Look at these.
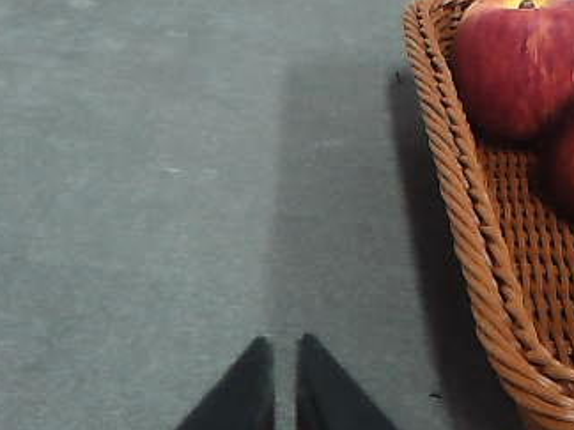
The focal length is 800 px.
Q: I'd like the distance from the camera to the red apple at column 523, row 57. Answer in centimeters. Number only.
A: 35.9
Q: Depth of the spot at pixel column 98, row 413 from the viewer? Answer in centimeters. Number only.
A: 25.9
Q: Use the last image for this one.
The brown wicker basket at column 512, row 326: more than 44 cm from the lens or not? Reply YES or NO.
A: NO.
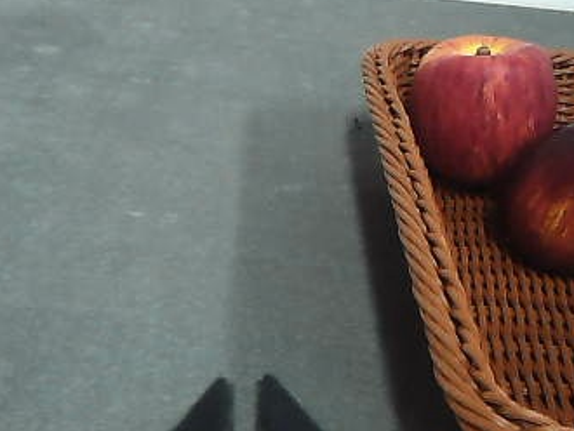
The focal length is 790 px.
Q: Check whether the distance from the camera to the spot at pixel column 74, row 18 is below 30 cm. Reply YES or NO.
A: NO.
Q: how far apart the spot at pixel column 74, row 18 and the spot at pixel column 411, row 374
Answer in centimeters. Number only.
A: 40.7
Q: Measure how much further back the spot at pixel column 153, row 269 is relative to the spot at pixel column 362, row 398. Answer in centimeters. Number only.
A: 5.0
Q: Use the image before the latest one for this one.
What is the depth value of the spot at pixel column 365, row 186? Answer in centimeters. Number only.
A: 37.8
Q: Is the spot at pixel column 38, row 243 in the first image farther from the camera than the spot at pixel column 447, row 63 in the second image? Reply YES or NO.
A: NO.
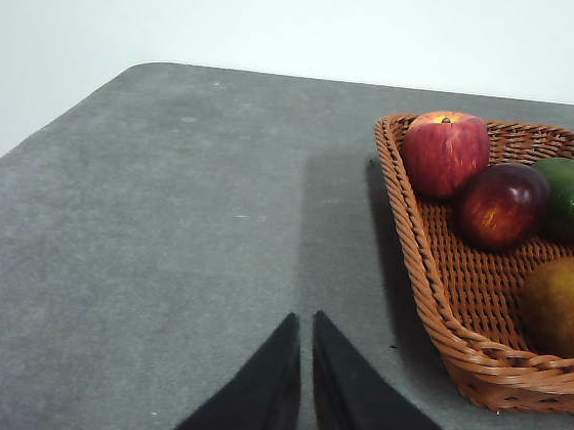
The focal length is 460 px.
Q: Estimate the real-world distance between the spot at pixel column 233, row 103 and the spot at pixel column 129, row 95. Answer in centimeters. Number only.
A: 12.9
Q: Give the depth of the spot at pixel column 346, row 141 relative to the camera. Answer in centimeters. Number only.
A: 52.0
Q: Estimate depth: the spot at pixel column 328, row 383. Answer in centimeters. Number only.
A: 9.2
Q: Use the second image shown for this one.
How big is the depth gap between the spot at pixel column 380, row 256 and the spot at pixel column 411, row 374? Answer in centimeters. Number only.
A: 6.3
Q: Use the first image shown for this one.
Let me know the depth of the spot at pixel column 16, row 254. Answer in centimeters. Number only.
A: 31.7
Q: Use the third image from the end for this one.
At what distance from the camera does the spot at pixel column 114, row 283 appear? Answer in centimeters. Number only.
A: 30.9
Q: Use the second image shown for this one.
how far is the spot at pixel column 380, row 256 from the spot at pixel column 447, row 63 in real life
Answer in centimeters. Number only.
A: 9.8
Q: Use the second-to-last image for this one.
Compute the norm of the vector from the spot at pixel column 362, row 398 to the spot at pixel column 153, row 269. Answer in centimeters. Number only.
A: 10.7
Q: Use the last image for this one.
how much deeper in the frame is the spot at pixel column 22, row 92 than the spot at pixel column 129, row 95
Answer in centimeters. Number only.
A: 14.7
